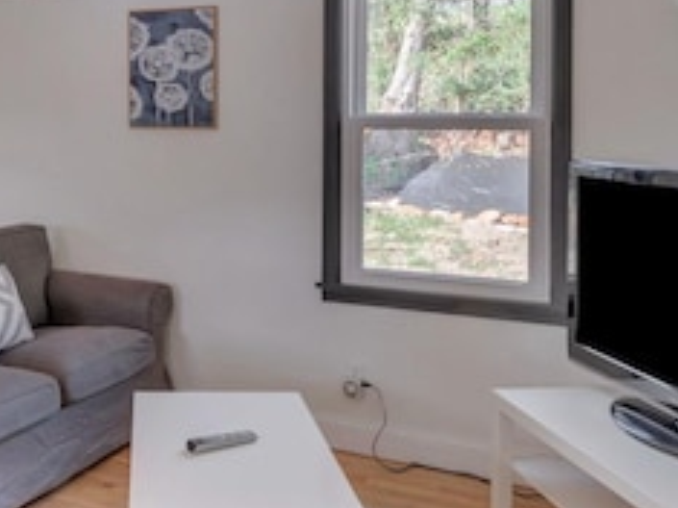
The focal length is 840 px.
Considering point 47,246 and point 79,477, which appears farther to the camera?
point 47,246

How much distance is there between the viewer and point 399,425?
3544mm

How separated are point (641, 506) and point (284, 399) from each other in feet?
3.44

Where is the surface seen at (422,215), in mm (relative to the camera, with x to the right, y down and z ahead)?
(306, -169, 3441)

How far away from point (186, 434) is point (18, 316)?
3.68 feet

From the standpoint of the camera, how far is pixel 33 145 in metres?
3.86

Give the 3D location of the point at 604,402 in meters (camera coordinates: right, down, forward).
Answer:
(0.78, 0.43, 2.91)

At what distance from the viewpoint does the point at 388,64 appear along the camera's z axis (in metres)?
3.38

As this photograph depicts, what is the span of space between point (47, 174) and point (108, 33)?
0.75m

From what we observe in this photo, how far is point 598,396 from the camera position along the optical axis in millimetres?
2969

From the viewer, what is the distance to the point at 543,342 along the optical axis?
11.0 feet

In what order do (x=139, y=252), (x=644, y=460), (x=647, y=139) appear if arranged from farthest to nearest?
(x=139, y=252) → (x=647, y=139) → (x=644, y=460)

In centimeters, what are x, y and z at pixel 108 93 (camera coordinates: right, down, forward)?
(-106, -73, 370)

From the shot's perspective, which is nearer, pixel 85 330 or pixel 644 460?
pixel 644 460

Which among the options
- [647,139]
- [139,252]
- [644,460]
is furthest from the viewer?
[139,252]

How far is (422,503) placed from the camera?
323 centimetres

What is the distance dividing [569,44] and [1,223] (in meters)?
2.69

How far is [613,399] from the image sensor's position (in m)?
2.93

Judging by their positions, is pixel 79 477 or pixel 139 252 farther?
pixel 139 252

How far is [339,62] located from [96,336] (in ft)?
4.82

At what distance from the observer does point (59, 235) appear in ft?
12.7

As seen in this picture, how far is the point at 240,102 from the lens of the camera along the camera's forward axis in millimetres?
3519

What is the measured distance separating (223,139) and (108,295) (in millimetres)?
846
